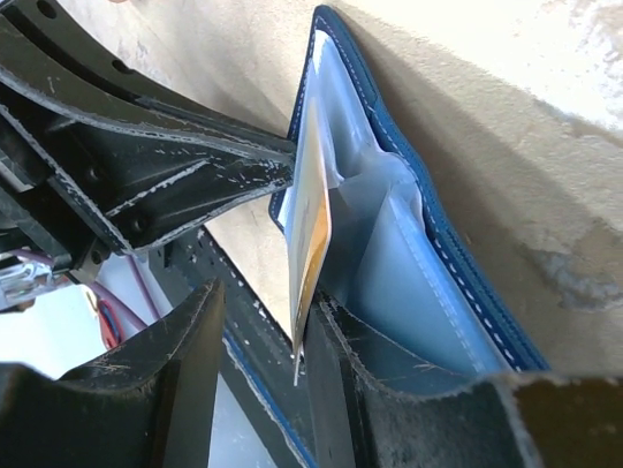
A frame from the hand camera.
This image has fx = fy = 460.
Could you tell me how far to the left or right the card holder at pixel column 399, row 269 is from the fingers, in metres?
0.035 m to the right or so.

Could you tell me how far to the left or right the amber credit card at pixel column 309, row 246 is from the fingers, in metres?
0.014 m to the right or so.

